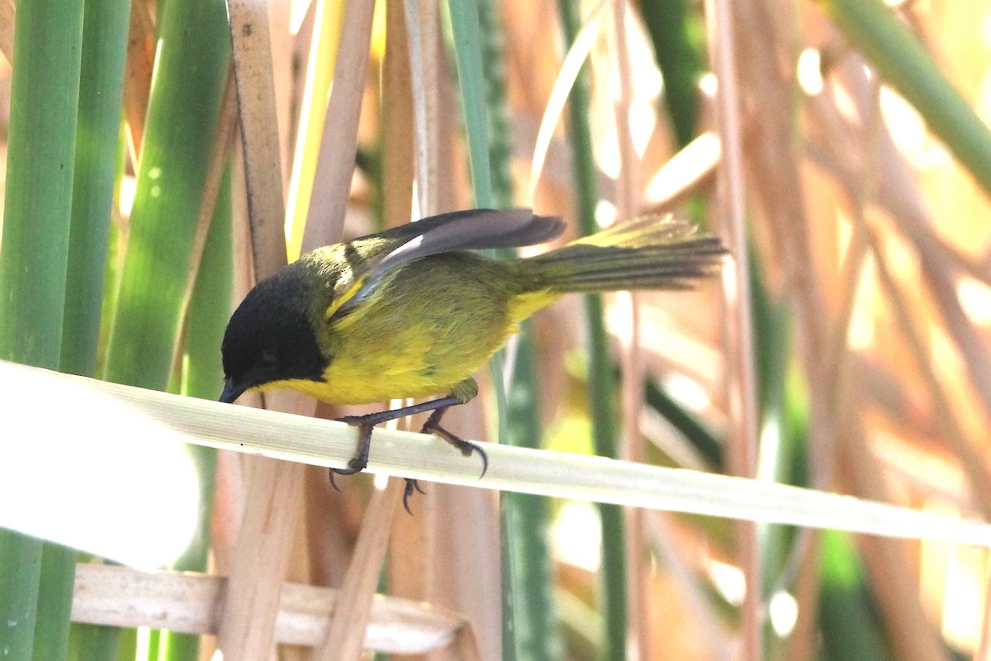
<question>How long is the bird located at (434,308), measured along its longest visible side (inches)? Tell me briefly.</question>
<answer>Around 4.9 inches, longest side.</answer>
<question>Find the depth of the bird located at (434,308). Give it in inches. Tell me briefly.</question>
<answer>Close to 15.2 inches.</answer>
